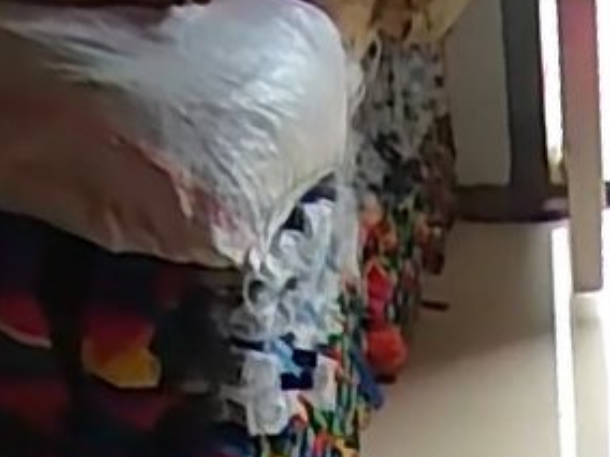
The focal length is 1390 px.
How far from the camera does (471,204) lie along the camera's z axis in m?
2.27

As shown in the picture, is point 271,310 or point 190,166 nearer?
point 190,166

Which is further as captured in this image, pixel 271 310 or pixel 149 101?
pixel 271 310

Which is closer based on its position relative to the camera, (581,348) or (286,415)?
(286,415)

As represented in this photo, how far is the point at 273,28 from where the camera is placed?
1293 mm

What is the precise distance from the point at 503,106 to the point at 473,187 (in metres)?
0.20

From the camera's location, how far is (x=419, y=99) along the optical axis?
1949 millimetres

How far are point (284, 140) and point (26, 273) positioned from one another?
27.6 cm

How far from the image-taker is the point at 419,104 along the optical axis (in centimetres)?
194.9

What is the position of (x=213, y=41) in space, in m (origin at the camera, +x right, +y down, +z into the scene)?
(-0.079, -0.160, 1.211)

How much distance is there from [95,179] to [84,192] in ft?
0.06

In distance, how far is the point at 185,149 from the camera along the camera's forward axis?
1.13m

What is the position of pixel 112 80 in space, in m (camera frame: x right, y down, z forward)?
(-0.156, -0.119, 1.136)

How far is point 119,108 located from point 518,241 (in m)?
1.12

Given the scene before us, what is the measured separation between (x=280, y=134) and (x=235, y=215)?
0.370 feet

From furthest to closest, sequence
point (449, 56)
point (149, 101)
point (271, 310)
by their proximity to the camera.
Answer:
point (449, 56) > point (271, 310) > point (149, 101)

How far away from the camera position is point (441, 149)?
2149 mm

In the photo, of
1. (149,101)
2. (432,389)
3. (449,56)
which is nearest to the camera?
(149,101)

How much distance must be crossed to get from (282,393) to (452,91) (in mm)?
937

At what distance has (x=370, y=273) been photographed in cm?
175.2

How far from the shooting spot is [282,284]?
126.3cm

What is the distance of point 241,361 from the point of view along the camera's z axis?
125.0 cm

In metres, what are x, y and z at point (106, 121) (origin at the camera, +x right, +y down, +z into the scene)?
(-0.161, -0.087, 1.133)
